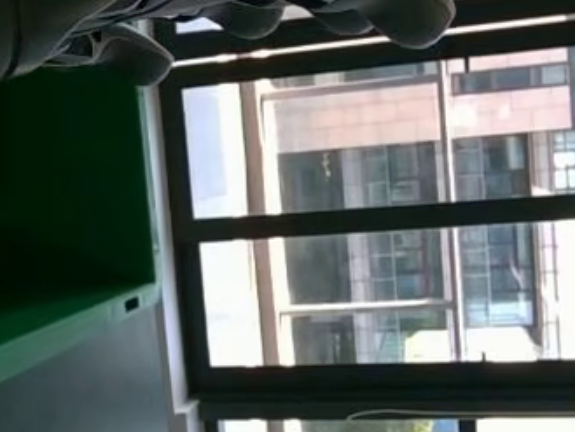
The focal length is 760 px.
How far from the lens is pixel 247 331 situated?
267.3cm

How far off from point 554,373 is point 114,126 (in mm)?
2194

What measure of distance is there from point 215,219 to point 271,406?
686 millimetres

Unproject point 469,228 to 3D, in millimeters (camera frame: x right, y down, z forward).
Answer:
(587, 41, 2480)

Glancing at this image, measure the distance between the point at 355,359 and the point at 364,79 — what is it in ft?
3.109

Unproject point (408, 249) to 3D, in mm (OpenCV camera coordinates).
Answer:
(398, 112, 2533)

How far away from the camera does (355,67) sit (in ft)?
8.363

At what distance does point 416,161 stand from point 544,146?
0.398 m

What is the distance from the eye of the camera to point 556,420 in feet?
7.944

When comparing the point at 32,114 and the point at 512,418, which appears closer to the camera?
the point at 32,114

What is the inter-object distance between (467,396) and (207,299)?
37.65 inches

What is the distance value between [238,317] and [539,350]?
1.012m

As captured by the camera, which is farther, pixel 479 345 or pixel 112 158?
pixel 479 345

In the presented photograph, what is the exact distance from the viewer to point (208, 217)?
8.931 feet

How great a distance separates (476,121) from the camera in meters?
2.459

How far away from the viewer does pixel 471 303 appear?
247.5 cm

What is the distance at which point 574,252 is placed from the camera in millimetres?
2393

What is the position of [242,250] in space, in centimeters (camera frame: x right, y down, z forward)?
(-16.6, 12.6, 269.1)

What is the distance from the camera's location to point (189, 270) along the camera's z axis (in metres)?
2.722

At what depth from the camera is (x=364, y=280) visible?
256.8 cm

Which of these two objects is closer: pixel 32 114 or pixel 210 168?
pixel 32 114
